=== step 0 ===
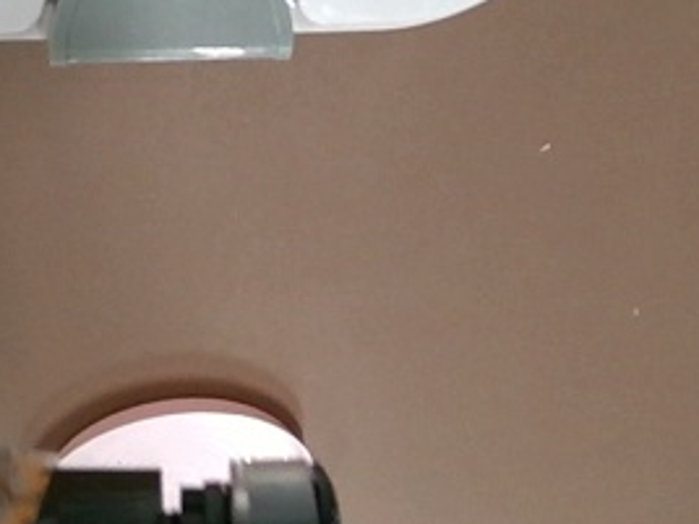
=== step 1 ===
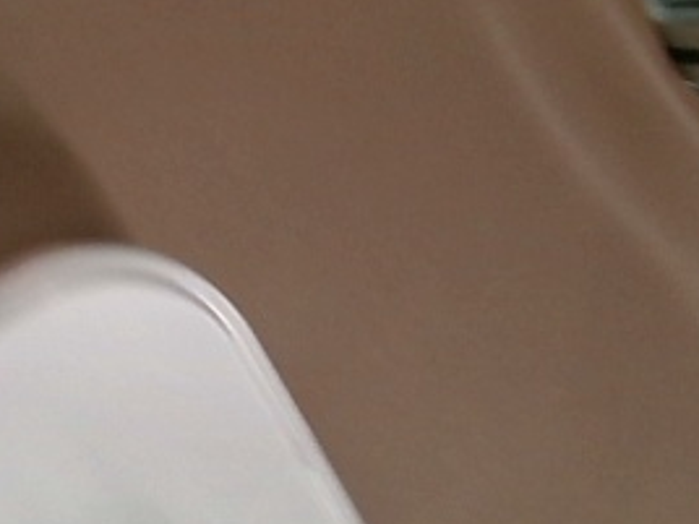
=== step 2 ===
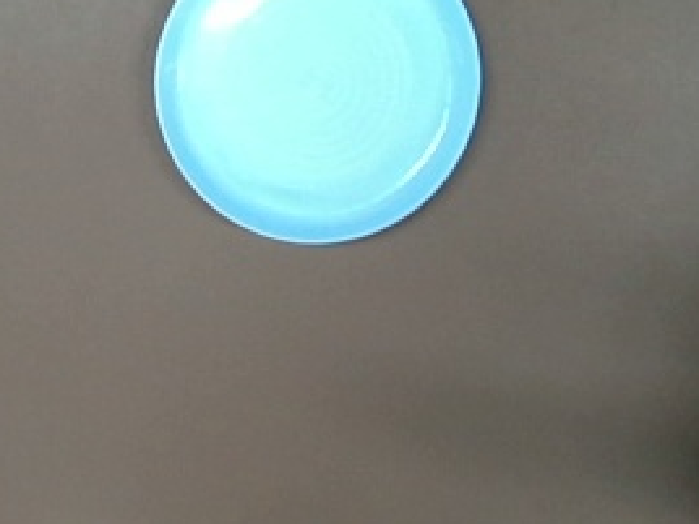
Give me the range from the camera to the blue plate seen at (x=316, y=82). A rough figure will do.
about 0.59 m
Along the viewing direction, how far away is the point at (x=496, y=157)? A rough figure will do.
about 0.61 m
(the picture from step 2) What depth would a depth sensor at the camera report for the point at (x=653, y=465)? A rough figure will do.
about 0.64 m
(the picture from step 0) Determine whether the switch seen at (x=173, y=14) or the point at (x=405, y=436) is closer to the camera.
the switch seen at (x=173, y=14)
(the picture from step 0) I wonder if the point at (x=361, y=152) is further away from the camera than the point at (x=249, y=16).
yep
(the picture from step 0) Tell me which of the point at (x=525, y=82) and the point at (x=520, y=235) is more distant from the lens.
the point at (x=520, y=235)
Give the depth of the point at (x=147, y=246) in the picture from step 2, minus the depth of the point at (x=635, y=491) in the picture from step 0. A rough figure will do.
-0.21 m
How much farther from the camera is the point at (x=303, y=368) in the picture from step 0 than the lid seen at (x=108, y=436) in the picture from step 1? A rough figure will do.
0.25 m
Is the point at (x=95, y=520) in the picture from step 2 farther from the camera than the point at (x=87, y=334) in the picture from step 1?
yep
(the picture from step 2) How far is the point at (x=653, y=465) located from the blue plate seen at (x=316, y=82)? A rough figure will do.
about 0.31 m
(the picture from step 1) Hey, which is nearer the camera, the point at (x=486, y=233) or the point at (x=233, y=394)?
the point at (x=233, y=394)
